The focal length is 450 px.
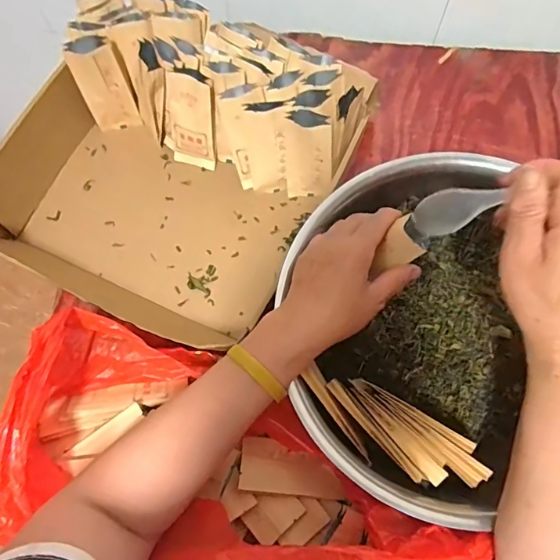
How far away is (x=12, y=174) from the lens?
0.51 m

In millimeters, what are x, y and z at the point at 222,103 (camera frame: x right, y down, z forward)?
(-59, -181, 491)

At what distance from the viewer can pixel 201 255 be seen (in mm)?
525

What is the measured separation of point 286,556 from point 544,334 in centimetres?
23.7

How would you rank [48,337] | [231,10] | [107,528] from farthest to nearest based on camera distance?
[231,10] → [48,337] → [107,528]

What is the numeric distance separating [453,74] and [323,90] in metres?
0.23

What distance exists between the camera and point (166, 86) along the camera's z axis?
499mm

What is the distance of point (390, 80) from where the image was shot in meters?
0.60

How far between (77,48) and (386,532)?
553 millimetres

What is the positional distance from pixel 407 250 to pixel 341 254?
69 mm

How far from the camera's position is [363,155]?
0.57 metres

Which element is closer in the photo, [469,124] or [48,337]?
[48,337]

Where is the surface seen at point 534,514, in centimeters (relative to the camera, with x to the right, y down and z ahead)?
(17.5, 16.0, 28.5)

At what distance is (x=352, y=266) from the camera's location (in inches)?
13.68

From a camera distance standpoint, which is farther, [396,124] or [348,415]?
[396,124]

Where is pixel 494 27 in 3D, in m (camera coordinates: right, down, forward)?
(0.334, -0.387, 0.723)

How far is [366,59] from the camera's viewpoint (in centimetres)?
61.6

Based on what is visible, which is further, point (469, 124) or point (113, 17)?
point (469, 124)

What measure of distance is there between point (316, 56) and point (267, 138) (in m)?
0.10

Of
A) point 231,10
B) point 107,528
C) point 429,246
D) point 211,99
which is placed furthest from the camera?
point 231,10

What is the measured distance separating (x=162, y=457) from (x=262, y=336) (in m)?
0.12

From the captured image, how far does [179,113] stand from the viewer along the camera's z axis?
0.52 m

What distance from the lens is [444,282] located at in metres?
0.44
